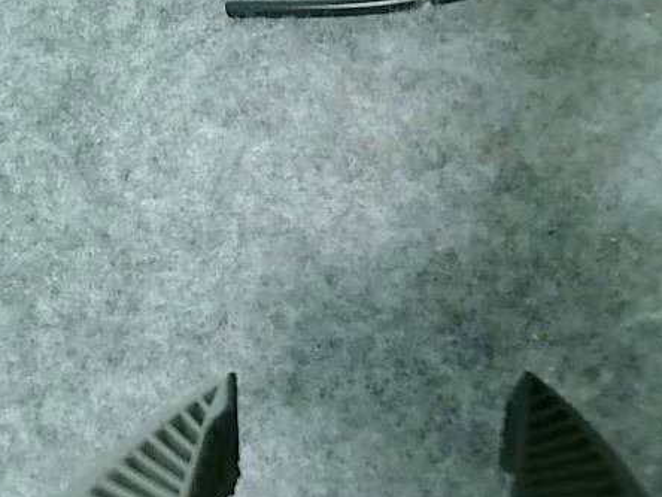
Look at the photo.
depth to pixel (69, 375): 15 centimeters
dist pixel (266, 294) to pixel (589, 381): 7 centimeters
pixel (93, 306) depth from viewpoint: 16 centimeters
estimated 3D distance, pixel (93, 306) to pixel (257, 327): 4 centimeters
pixel (128, 176) camera depth: 16 centimeters
depth of pixel (266, 294): 15 centimeters
pixel (604, 323) distance from viewpoint: 14 centimeters
pixel (589, 381) range from camera: 14 centimeters
